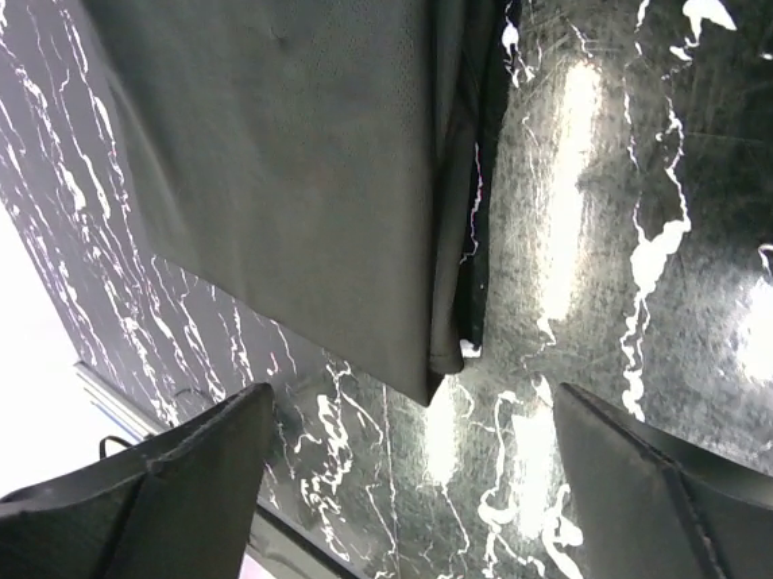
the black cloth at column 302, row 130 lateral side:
Left.
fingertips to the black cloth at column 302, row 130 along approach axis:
12 cm.
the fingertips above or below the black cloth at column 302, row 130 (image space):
Below.
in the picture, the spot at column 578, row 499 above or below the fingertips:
Below.
